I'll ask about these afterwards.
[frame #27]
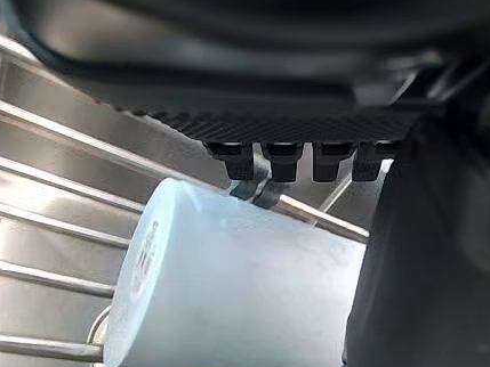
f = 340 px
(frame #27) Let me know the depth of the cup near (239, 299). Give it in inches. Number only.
4.1
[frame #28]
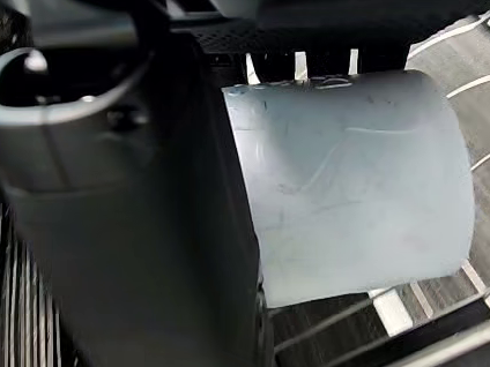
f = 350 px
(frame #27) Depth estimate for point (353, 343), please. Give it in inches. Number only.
2.7
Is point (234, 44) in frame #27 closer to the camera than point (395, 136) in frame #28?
Yep.
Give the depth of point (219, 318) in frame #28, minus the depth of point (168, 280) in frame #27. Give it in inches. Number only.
-1.3
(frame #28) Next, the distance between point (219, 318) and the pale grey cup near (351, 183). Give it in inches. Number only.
1.7
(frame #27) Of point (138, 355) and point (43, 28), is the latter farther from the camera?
Nope.
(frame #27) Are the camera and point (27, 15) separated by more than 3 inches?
Nope.
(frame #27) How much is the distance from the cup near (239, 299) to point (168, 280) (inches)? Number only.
0.9
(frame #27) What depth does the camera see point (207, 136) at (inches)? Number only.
3.2
